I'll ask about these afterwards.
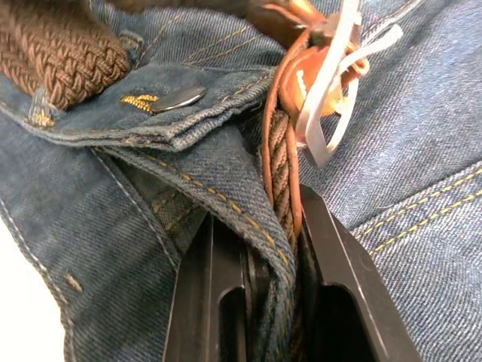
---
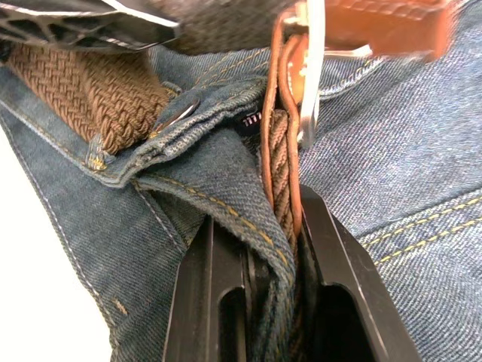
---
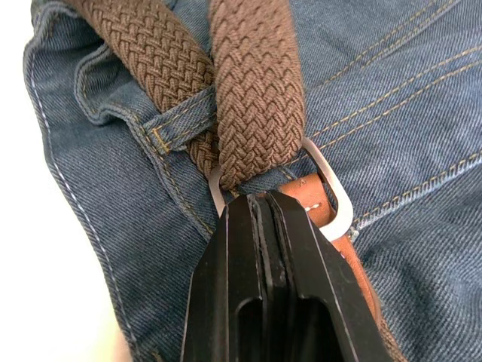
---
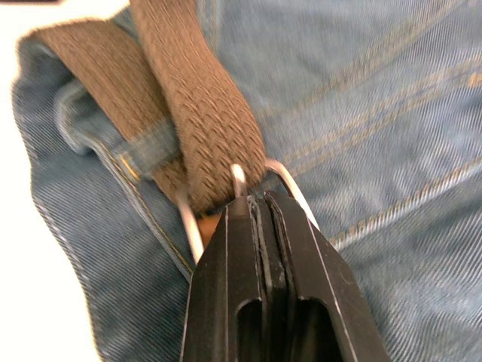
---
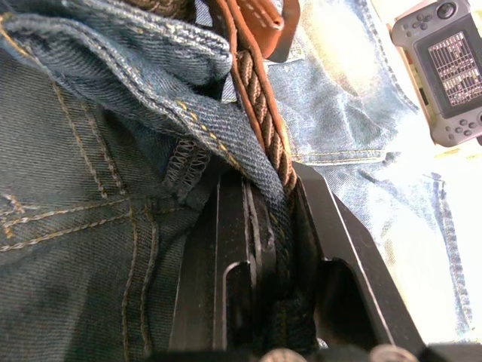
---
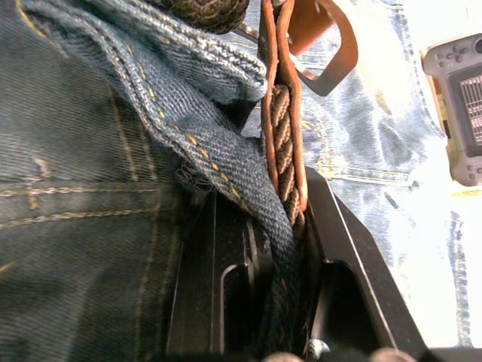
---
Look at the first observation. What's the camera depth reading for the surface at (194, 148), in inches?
About 2.9in.
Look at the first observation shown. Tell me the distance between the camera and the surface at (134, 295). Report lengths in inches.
About 3.4in.
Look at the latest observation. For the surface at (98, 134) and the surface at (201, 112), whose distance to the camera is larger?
The surface at (98, 134).
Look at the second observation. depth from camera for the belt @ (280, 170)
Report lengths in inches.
About 2.6in.
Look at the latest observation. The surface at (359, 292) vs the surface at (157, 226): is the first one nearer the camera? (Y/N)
Y.
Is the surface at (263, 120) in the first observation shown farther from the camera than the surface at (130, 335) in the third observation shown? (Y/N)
N.
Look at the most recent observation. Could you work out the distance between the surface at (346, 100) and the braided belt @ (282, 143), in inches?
About 7.3in.
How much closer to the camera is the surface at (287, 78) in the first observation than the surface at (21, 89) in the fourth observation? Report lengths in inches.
2.2in.
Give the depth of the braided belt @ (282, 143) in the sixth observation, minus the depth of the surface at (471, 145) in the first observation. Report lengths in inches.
-1.4in.
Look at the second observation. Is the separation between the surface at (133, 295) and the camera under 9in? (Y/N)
Y.
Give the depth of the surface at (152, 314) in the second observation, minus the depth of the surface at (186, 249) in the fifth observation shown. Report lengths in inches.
1.1in.
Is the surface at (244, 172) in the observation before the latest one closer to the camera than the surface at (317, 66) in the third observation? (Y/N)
Y.
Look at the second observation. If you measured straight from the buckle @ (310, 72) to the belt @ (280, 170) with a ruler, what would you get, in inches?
About 0.9in.
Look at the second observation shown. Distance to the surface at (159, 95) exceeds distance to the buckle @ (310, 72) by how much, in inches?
About 1.9in.
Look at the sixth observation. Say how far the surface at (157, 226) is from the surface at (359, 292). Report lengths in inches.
About 2.4in.
